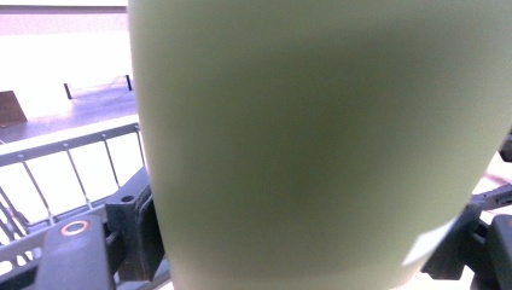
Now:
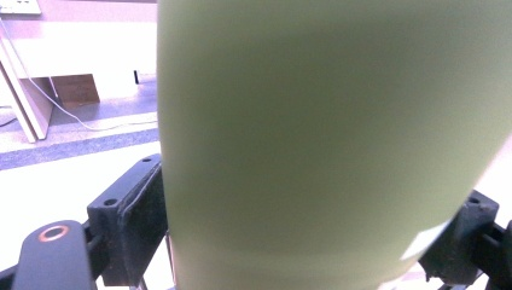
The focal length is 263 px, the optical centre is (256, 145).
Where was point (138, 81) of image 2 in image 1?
[70, 96]
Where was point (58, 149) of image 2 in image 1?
out of view
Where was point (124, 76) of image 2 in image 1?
[55, 91]
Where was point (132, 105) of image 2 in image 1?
[66, 121]
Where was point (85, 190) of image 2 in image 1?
out of view
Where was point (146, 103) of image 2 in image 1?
[83, 117]
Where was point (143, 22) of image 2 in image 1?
[64, 33]
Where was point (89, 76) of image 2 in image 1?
[10, 94]
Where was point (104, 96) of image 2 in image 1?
[31, 114]
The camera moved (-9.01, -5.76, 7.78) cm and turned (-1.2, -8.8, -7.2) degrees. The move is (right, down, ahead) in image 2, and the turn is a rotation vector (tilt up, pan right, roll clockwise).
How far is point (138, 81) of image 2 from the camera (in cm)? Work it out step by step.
Match in image 1: (70, 96)
Lens distortion: small
With the camera's turn undone = (70, 96) rotated by (1.2, 8.8, 7.2) degrees = (131, 76)
Disparity in x = 131 - 138 = -7 px, too small to triangulate
Depth ≈ 209.0 cm
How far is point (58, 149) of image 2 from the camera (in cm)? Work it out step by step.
Match in image 1: out of view, so can't triangulate
Depth ≈ 132.7 cm
